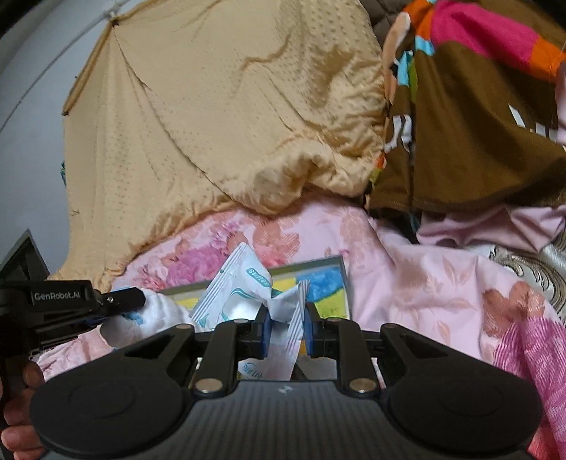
Checking: how far is the crumpled white wipes packet located at x=244, y=294 from my camera right now?

~6.2 inches

Could you estimate how far point x=215, y=112 is from the camera?

~24.9 inches

What depth does the camera see point x=217, y=194 at?

~19.8 inches

Find the real distance, not the image one, between point x=436, y=76 and the crumpled white wipes packet located at x=244, y=294.

~11.9 inches

What is the depth value of point x=436, y=76?

~8.5 inches

what depth is point x=365, y=119 at

~15.1 inches

Roughly how far is point x=365, y=119 from point x=215, y=112 in the actual scene?

~17.1 inches

the depth at point x=313, y=215?

~17.5 inches

